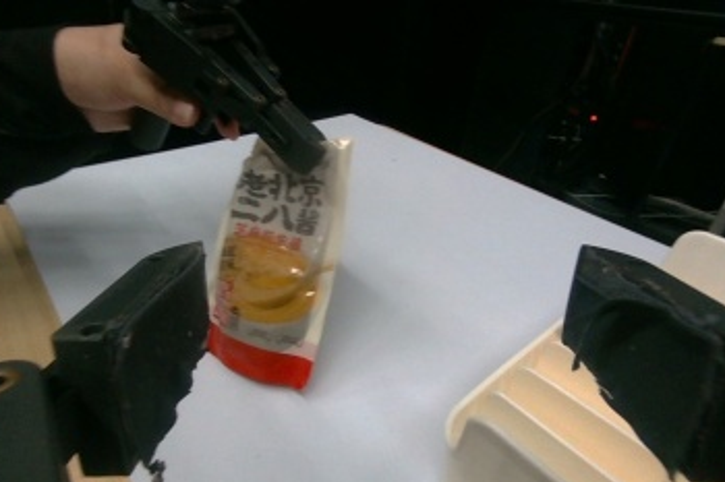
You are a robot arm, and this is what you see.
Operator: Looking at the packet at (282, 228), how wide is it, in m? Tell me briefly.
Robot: It measures about 0.078 metres.
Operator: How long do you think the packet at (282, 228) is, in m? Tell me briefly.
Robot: 0.132 metres, roughly.
